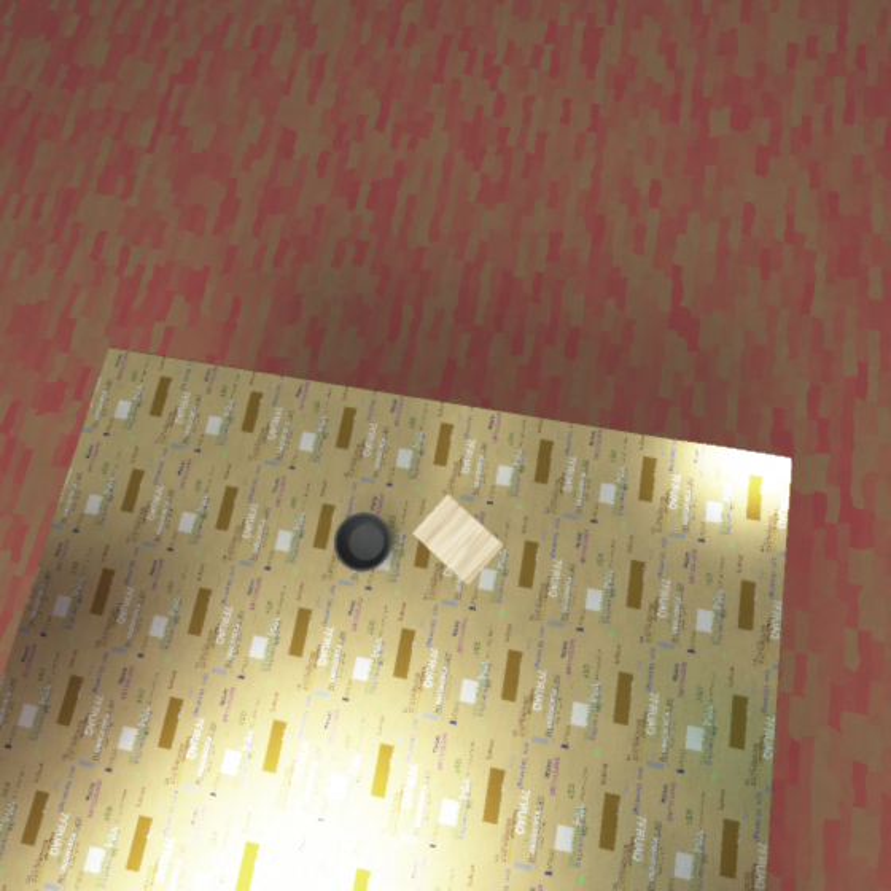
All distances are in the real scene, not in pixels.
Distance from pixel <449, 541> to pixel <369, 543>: 24.7cm
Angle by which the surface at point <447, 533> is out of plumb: 90 degrees
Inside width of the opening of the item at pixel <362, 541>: 8.0cm
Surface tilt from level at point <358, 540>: 1 degree
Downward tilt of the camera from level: 78 degrees
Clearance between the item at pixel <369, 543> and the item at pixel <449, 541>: 5.1cm
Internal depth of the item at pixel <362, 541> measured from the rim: 2.7cm
